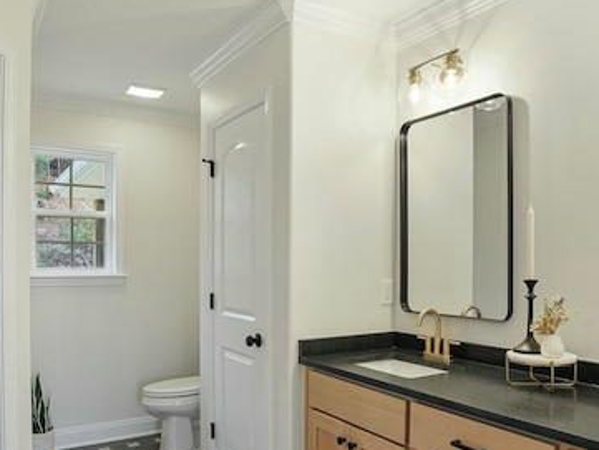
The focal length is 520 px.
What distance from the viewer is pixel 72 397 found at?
3557 mm

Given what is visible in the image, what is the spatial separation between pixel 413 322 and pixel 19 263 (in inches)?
68.8

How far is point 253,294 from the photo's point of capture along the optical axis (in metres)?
2.60

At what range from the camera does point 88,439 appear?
3.57m

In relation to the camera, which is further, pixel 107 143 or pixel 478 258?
pixel 107 143

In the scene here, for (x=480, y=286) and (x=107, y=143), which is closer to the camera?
(x=480, y=286)

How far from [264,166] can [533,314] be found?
1336mm

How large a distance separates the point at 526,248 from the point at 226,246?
1546 mm

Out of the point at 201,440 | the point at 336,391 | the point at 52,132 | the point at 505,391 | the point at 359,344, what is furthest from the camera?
the point at 52,132

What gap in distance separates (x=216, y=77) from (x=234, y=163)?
56 centimetres

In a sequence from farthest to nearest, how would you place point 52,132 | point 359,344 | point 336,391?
point 52,132 → point 359,344 → point 336,391

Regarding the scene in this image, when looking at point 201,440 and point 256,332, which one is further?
point 201,440

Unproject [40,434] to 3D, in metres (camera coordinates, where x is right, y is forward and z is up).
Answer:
(-1.63, 3.18, -1.32)

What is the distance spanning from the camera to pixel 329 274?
241 centimetres

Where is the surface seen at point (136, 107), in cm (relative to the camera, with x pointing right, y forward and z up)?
(-119, 390, 85)

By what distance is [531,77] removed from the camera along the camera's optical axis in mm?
2082

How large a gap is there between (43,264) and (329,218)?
7.54 feet

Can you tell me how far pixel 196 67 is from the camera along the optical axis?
10.3 ft

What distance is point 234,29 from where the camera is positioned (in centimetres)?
269

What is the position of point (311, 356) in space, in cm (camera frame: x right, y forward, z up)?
(5, 232, -59)

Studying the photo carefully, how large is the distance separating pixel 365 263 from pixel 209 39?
55.7 inches

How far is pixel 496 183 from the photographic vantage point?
2.17 meters

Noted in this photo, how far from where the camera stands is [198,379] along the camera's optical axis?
139 inches
